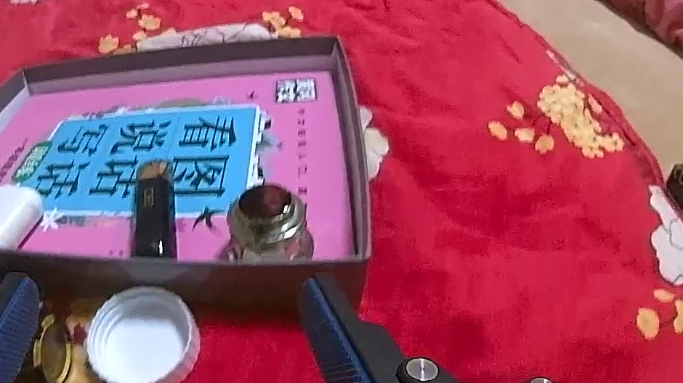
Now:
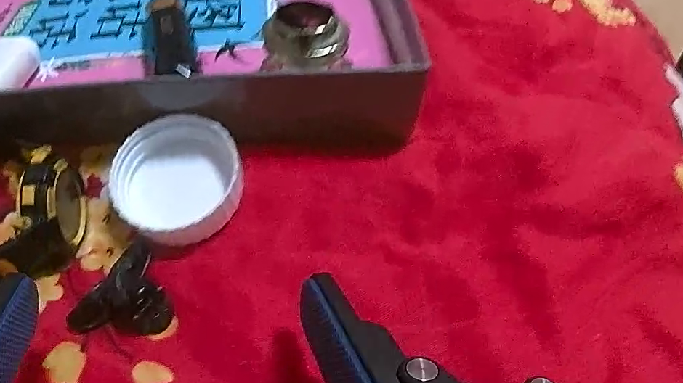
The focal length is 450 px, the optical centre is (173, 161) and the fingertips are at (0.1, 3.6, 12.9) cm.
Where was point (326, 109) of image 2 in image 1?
[277, 289]
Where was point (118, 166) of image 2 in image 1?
[96, 326]
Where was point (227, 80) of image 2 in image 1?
[190, 264]
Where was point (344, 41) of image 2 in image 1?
[301, 223]
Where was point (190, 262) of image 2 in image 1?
out of view
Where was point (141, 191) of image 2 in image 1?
[115, 348]
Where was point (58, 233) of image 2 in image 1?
[42, 378]
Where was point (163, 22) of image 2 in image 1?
[147, 194]
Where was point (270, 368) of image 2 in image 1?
out of view
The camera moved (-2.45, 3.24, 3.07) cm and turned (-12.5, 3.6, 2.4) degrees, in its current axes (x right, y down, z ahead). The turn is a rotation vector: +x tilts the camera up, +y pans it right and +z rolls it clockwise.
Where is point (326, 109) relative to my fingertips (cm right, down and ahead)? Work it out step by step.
Same point in image 1: (277, 289)
Lens distortion: small
With the camera's turn undone = (277, 289) rotated by (12.5, -3.6, -2.4) degrees = (247, 183)
Disparity in x = 247 - 326 = -79 px
Pixels from centre = 247 - 173 = 74 px
Depth = (focal length * move right - pixels from centre * move ahead) / disparity = (450 * (-2.45) - 74 * 3.07) / (-79) = (-1102.5 - 227.18) / (-79) = -1329.68 / (-79) = 16.8 cm
Right of the camera ~ 6.0 cm
Down from the camera ~ -2.0 cm
Offset = (right, down, depth) - fingertips = (6.0, -2.0, 16.8) - (0.1, 3.6, 12.9) = (5.9, -5.6, 3.9) cm
Between the fingers? no
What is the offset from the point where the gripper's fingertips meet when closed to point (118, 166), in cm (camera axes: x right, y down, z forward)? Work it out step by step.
Same point in image 1: (96, 326)
Lens distortion: too large to triangulate
Depth ~ 17.6 cm
Right of the camera = (x - centre x) * depth / focal length = (118 - 173) * 17.6 / 450 = -2.2 cm
Down from the camera = (y - centre y) * depth / focal length = (166 - 161) * 17.6 / 450 = 0.2 cm
Offset = (right, down, depth) - fingertips = (-2.2, 0.2, 17.6) - (0.1, 3.6, 12.9) = (-2.3, -3.4, 4.7) cm
Between the fingers? no
